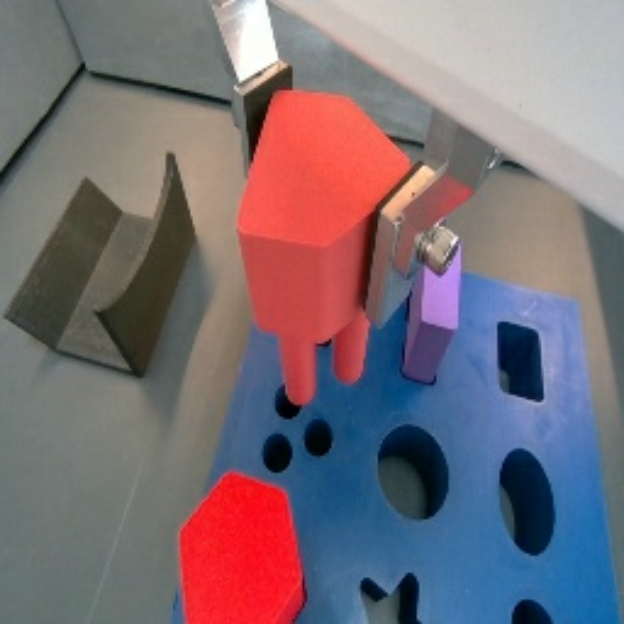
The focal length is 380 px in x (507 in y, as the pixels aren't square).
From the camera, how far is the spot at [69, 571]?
25.3 cm

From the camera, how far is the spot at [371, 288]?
12.8 cm

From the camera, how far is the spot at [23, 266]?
35.7 cm

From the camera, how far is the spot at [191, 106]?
45.3 cm

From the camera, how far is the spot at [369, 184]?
11.9 cm

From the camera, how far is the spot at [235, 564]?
11.7 cm

